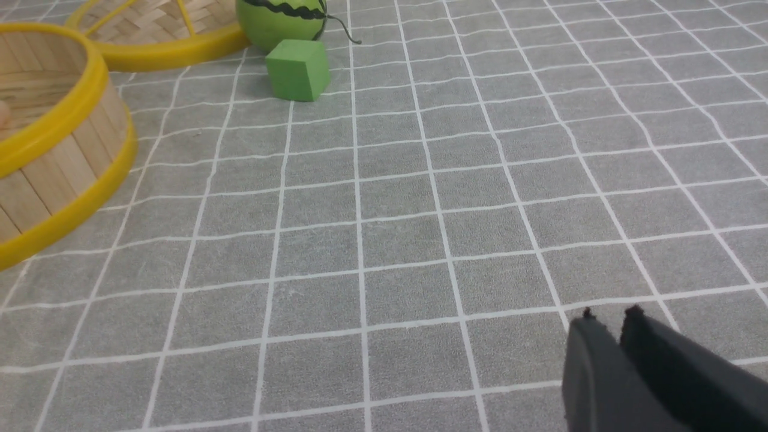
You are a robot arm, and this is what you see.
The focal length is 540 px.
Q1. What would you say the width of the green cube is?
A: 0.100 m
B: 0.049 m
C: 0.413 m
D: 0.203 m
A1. B

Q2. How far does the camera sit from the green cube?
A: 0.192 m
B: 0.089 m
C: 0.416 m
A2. C

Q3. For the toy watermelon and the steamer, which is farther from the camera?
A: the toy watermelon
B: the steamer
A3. A

